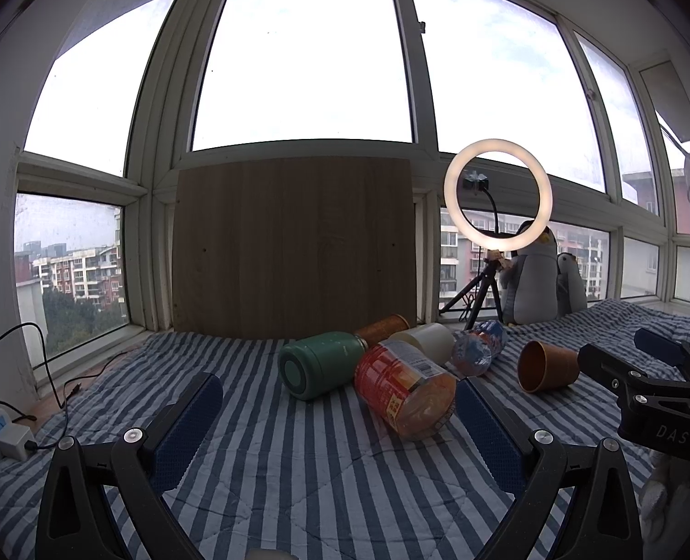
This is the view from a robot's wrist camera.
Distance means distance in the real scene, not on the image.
* **direct distance the point at 255,245–the point at 152,242:** 12.3 inches.
* **the point at 255,245 distance from lens:** 22.9 inches.
* **spatial distance the point at 285,290 to the point at 527,408:** 19.5 inches.
* **Euclidean distance the point at 372,414 to the point at 137,128:** 33.6 inches.
* **measured depth of the point at 137,128:** 20.6 inches.
* **more distant of the point at 238,336 / the point at 527,408:** The point at 238,336.
